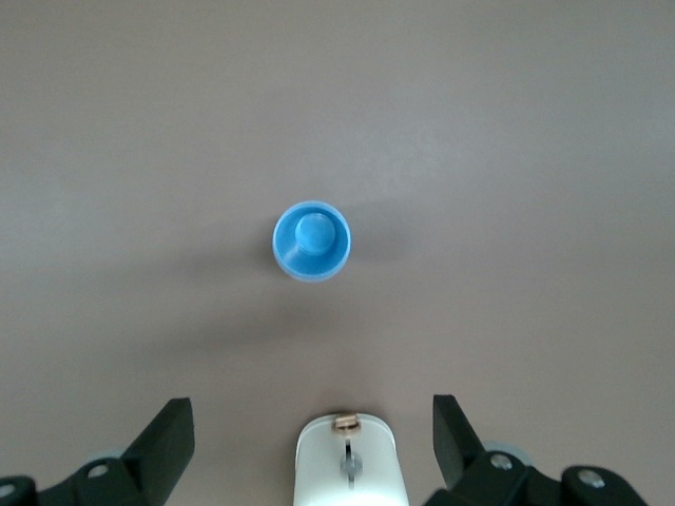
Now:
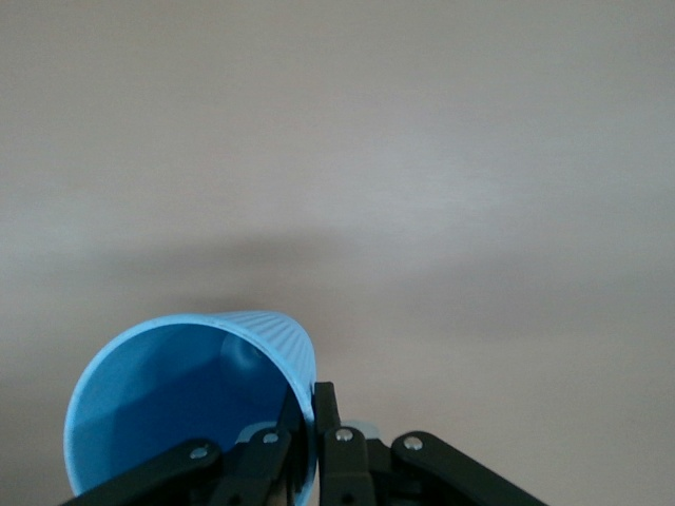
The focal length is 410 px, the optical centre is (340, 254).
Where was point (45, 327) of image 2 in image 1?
[38, 240]
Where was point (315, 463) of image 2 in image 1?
on the gripper
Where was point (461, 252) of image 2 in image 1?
[333, 174]
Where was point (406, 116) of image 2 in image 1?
[286, 75]
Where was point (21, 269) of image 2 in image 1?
[17, 199]
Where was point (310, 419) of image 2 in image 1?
on the gripper
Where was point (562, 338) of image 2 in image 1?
[412, 235]
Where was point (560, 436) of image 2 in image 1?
[415, 308]
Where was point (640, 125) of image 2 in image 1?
[459, 75]
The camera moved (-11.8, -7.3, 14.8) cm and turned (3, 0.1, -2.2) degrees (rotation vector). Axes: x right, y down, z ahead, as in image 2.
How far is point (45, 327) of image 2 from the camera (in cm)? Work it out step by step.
Same point in image 1: (38, 240)
Lens distortion: small
With the camera's turn undone = (38, 240) rotated by (-3, -0.1, 2.2) degrees = (38, 250)
Disparity in y = 250 - 327 = -77 px
Pixels from centre = 250 - 254 = -4 px
Depth = (focal length · move down - pixels from centre · move ahead) / disparity = (410 · (-7.3) - (-4) · 14.8) / (-77) = (-2993 - (-59.2)) / (-77) = -2933.8 / (-77) = 38.1 cm
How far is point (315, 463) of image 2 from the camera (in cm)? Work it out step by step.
Same point in image 1: it moves with the camera, so can't triangulate
Estimated depth ≈ 13.3 cm
